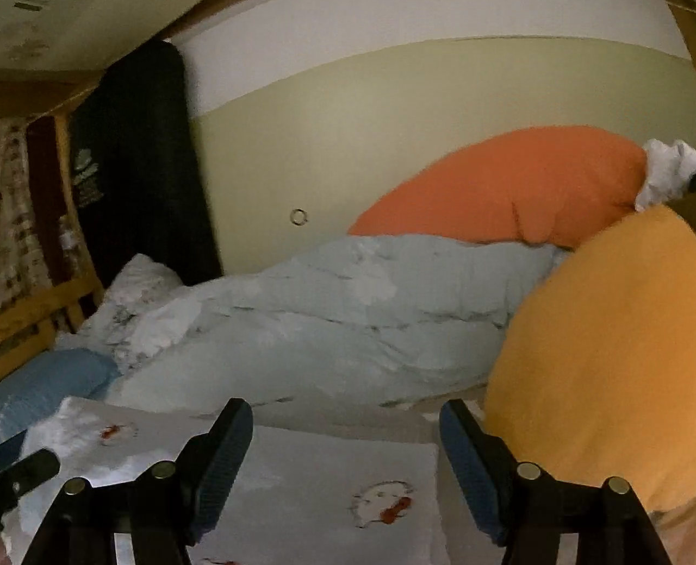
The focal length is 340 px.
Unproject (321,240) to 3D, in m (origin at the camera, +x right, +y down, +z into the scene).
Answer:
(-0.060, -0.095, 0.762)

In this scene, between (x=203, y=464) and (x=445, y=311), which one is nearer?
(x=203, y=464)

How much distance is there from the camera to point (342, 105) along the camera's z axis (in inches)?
26.00

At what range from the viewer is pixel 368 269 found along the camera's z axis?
1.573ft

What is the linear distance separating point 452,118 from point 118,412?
732 mm

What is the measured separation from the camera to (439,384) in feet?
1.181

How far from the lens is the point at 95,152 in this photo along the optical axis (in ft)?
2.305

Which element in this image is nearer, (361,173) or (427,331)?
(427,331)

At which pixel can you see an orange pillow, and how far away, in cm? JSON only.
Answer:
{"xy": [510, 188], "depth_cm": 46.7}

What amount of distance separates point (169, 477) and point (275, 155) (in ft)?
2.447

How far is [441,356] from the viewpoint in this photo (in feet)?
1.249

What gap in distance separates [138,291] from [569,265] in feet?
2.855

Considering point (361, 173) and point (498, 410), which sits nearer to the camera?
point (498, 410)

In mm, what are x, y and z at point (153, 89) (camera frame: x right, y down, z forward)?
(-474, -493, 631)

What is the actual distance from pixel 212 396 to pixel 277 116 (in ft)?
1.972

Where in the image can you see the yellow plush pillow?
(646,357)

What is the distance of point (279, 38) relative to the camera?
0.628 meters

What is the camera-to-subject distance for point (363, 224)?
58.8 centimetres

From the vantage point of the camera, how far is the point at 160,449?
0.577 feet
